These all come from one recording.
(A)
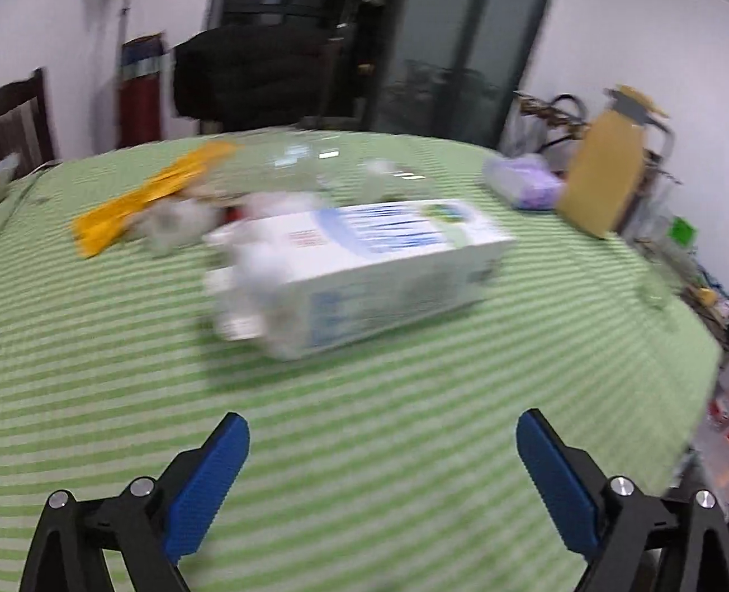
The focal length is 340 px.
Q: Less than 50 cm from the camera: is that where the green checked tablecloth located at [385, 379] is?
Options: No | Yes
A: Yes
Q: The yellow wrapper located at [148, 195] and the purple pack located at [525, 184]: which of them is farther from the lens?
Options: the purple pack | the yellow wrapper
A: the purple pack
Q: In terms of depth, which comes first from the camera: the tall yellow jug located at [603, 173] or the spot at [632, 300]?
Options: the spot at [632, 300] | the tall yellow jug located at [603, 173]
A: the spot at [632, 300]
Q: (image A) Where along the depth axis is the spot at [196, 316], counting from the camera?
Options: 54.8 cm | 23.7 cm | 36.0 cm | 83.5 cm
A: 23.7 cm
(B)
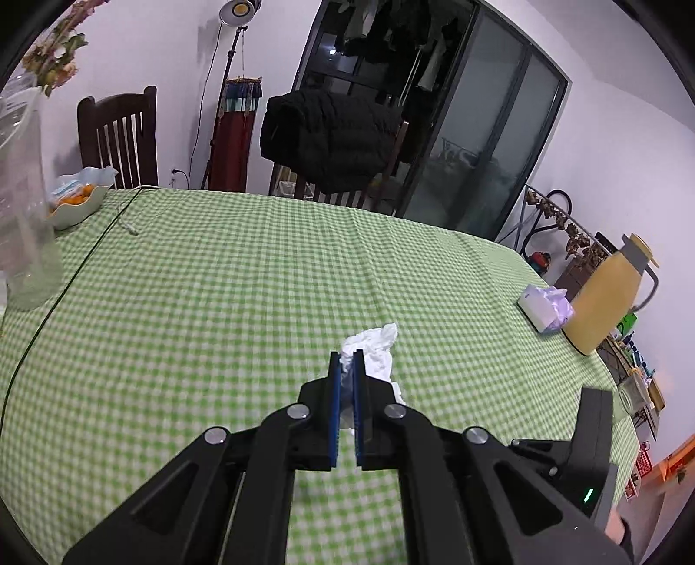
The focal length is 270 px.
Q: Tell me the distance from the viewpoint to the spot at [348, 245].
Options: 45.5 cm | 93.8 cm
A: 45.5 cm
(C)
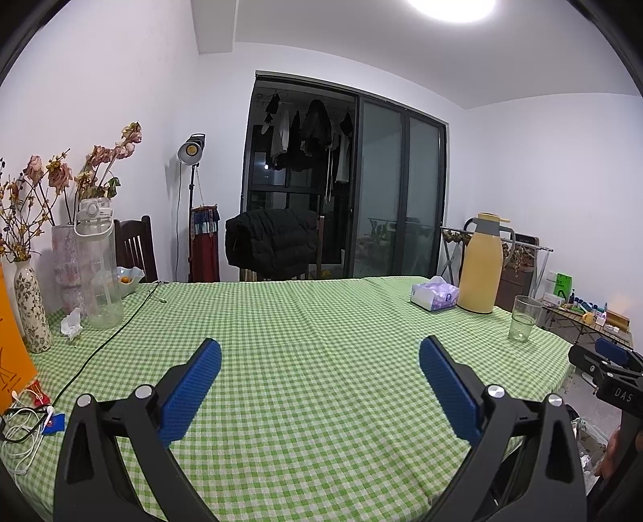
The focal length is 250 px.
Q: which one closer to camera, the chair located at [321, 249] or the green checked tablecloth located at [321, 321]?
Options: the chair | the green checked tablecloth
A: the green checked tablecloth
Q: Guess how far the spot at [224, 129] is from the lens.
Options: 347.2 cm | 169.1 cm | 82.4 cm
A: 169.1 cm
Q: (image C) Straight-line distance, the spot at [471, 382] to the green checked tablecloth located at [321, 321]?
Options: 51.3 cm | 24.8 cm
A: 51.3 cm
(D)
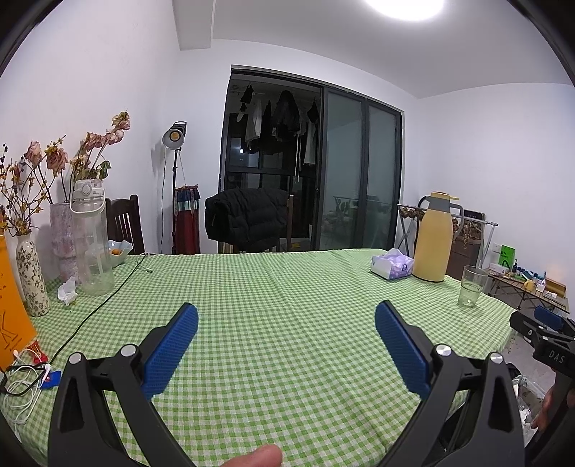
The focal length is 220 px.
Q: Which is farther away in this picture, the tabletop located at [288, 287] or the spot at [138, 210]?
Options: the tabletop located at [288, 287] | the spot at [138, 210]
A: the spot at [138, 210]
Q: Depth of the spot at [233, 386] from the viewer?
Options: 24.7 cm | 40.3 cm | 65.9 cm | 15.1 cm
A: 24.7 cm
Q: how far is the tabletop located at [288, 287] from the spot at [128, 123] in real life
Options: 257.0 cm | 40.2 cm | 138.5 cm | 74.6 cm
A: 74.6 cm
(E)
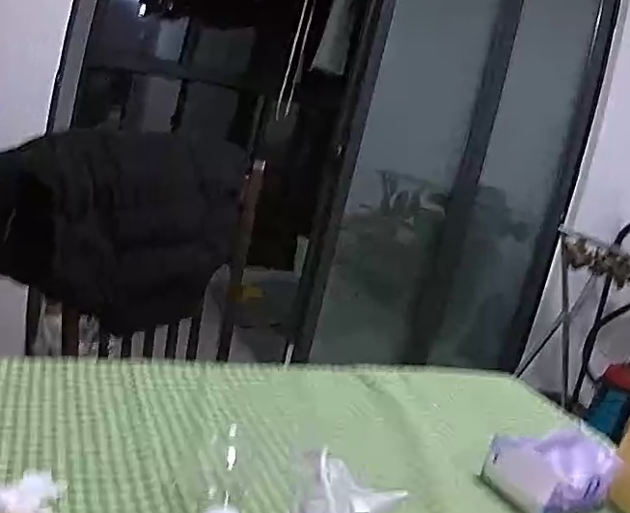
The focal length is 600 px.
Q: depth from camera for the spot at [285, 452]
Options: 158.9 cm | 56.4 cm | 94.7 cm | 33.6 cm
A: 56.4 cm
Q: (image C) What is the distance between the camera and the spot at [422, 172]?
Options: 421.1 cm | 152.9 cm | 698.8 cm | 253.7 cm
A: 253.7 cm
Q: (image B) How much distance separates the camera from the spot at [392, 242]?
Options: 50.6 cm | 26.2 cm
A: 50.6 cm
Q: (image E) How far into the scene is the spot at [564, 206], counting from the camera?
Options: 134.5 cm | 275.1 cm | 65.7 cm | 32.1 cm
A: 275.1 cm
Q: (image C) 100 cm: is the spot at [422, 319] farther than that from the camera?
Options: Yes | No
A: No
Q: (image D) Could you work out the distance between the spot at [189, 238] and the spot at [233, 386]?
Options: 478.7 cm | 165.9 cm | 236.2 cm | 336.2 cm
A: 165.9 cm
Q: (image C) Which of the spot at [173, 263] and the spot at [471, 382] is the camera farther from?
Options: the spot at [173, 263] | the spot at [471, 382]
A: the spot at [173, 263]
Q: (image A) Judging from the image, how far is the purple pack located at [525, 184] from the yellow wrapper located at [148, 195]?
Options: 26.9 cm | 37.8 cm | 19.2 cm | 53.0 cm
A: 53.0 cm
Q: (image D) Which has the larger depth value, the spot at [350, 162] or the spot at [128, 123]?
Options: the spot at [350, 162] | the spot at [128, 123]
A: the spot at [350, 162]
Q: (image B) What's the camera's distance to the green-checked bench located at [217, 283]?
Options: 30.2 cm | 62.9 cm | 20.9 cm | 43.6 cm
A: 30.2 cm
